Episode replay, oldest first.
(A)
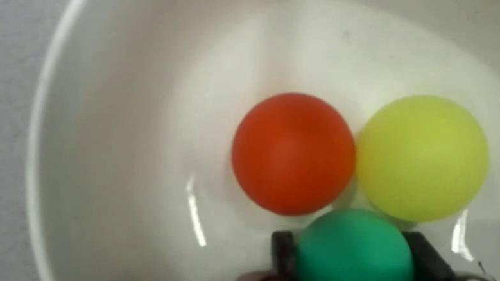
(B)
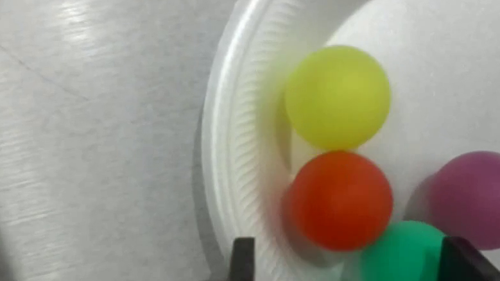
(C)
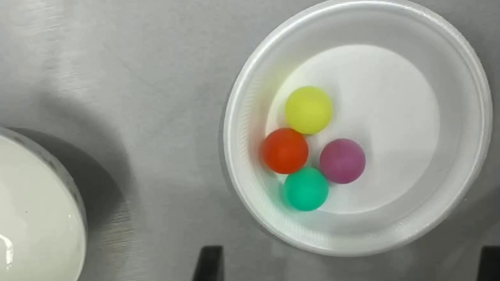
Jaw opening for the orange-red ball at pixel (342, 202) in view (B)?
About 38 mm, judging by the image.
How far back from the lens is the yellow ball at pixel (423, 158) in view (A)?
Roughly 138 mm.
